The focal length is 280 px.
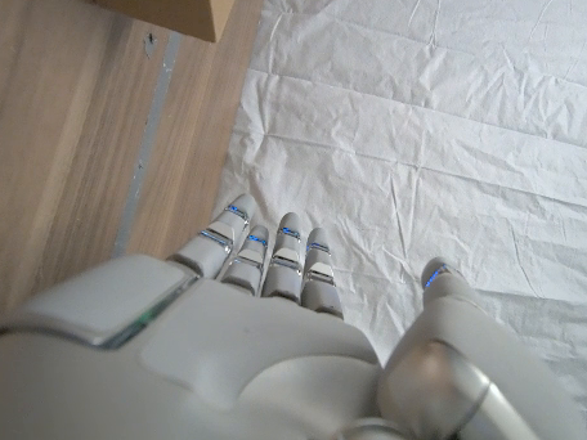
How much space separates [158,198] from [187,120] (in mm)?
89

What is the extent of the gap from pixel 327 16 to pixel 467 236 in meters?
0.479

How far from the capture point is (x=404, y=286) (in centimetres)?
51.5

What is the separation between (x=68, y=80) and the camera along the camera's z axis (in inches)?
6.64

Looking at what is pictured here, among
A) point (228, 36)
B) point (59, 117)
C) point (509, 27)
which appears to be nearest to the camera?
point (59, 117)

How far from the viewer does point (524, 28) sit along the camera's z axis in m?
0.562

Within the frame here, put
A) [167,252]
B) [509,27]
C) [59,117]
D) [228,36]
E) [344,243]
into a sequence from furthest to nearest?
[509,27]
[344,243]
[228,36]
[167,252]
[59,117]

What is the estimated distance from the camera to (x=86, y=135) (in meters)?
0.190

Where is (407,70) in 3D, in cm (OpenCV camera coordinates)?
(22.7, -27.3, 54.7)

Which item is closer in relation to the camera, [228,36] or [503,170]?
[228,36]

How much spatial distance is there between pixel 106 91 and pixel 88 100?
17 mm

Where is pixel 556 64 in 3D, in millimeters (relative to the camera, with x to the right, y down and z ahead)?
(569, -310, 561)

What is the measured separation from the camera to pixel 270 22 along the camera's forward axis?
551 mm

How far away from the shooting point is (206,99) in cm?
38.0

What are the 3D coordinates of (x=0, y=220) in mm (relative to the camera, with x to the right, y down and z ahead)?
(-133, 1, 149)

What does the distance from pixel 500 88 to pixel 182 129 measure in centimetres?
61.5

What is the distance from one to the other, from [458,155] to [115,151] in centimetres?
56.3

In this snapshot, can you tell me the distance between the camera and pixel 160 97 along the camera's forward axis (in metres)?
0.265

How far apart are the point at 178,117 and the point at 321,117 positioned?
29.3cm

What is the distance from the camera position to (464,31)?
556 millimetres

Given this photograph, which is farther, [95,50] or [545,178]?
[545,178]

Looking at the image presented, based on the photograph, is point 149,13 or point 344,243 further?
point 344,243

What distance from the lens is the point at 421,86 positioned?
54.6 cm
